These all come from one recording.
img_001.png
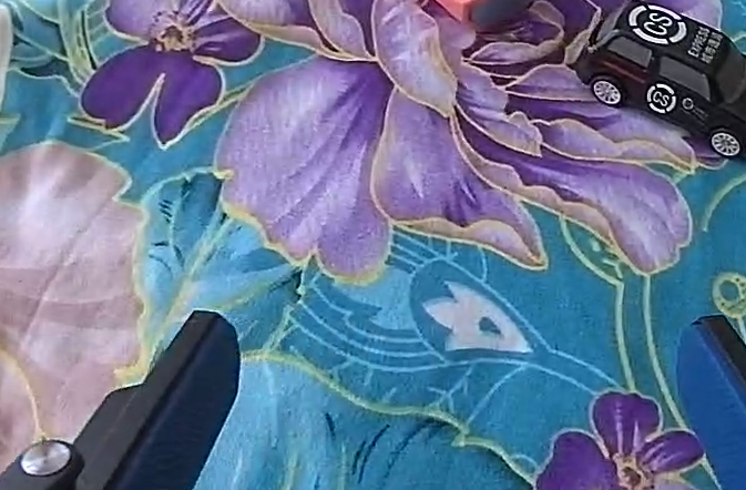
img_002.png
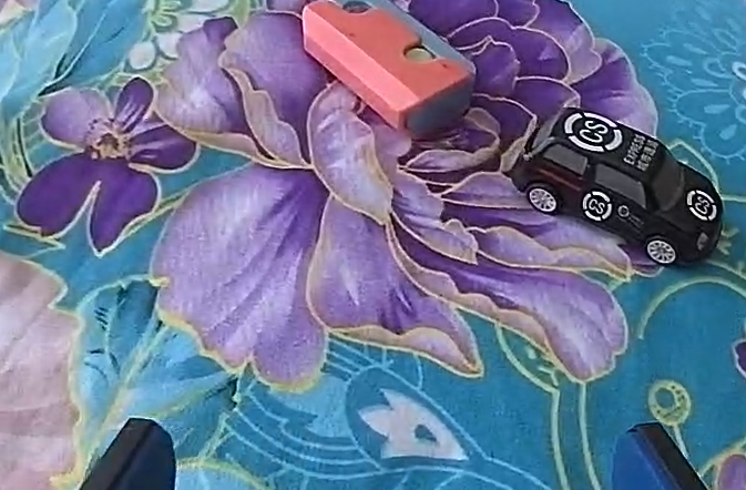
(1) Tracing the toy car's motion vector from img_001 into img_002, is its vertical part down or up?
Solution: down
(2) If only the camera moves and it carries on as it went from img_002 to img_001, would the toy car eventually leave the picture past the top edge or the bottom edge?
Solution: the top edge
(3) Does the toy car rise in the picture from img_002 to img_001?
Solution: yes
